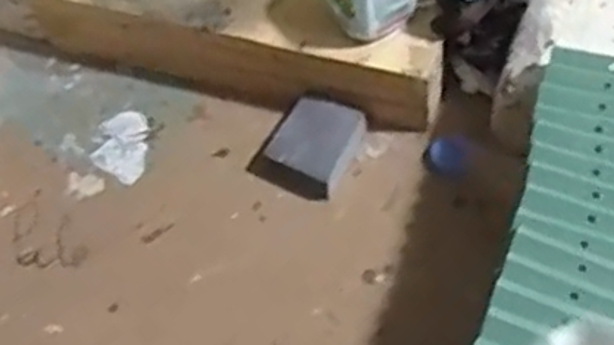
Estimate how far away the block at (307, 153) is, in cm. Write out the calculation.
Edge pixels: (339, 103), (284, 188)
Physical size ≈ 7.7 cm
Size in the image = √((339 - 284)² + (188 - 103)²) = 101 px
Focal length ≈ 890 px
Depth = focal length × physical size / size in the image = 890 × 7.7 / 101 = 67.9 cm
